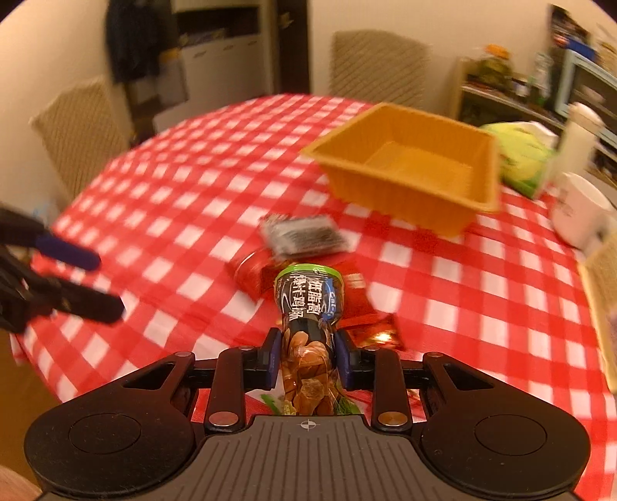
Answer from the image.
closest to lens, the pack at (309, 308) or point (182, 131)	The pack at (309, 308).
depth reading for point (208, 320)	232 mm.
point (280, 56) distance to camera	2660 mm.
